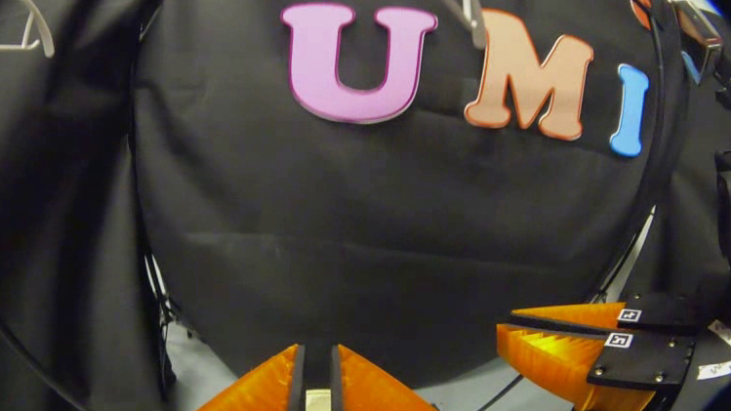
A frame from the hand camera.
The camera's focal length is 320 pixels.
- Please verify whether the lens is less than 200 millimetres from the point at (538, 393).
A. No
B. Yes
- A.
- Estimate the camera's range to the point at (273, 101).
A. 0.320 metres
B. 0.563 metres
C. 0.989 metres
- B.
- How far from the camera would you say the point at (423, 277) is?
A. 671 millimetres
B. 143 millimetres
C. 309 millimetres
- A.
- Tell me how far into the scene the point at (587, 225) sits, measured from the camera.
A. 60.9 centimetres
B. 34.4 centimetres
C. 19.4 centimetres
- A.
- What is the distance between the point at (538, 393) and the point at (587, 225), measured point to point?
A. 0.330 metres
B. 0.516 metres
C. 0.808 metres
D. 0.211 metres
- B.
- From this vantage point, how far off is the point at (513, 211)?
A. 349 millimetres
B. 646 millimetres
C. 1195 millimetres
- B.
